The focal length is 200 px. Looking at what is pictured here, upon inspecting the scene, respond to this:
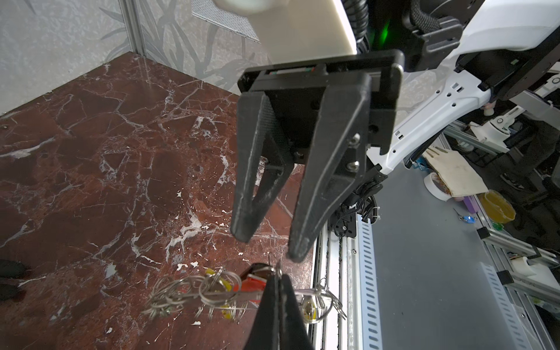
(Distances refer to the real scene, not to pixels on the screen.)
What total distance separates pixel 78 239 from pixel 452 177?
990 mm

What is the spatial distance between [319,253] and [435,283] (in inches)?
11.49

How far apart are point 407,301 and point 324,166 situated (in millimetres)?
483

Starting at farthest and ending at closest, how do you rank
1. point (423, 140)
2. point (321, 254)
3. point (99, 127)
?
point (99, 127) > point (321, 254) > point (423, 140)

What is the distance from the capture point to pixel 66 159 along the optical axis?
0.392m

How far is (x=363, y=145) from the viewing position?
117 mm

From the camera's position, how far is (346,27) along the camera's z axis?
10.3 cm

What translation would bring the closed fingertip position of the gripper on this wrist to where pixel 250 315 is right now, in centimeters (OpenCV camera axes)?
(-4.6, 17.1, 23.6)

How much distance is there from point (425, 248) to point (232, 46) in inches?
31.09

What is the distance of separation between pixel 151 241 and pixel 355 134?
390 mm

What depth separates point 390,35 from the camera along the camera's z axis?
16.3 centimetres

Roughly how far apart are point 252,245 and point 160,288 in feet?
0.538

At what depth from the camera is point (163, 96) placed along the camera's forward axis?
0.576m

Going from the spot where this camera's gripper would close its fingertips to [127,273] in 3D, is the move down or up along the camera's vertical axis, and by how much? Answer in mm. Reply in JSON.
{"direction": "down", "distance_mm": 98}

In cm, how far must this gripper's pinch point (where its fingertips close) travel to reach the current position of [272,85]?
10.5

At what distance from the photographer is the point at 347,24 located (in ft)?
0.341

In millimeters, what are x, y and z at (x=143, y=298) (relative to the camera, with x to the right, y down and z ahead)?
(-210, 180, 303)

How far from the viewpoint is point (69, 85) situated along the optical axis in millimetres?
502

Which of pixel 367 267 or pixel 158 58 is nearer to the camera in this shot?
pixel 367 267

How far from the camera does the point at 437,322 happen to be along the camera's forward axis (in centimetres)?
40.8

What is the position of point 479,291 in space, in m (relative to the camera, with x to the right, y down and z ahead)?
(0.494, 0.270, 0.483)

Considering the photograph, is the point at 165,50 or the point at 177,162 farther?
the point at 165,50

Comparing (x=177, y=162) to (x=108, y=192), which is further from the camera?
(x=177, y=162)

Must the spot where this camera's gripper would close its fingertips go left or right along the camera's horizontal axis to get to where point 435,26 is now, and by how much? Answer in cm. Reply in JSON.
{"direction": "right", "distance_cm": 12.7}

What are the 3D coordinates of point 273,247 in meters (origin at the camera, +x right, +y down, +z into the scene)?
(-0.011, 0.142, 0.406)

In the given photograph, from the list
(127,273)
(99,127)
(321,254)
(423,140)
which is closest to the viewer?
(127,273)

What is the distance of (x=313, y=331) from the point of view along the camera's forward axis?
344 millimetres
